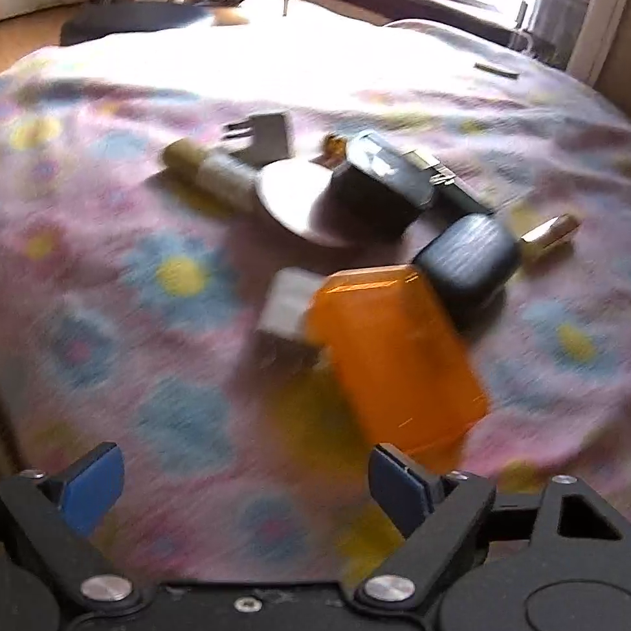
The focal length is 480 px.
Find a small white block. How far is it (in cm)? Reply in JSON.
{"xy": [288, 310], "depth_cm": 22.4}
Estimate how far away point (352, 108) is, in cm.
41.0
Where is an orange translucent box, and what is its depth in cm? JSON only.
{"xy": [401, 358], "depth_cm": 20.6}
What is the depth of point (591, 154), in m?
0.432
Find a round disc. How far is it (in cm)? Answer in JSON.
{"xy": [304, 202], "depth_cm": 26.4}
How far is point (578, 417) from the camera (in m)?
0.207
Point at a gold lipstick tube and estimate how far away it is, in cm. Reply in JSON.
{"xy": [549, 231], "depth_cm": 29.6}
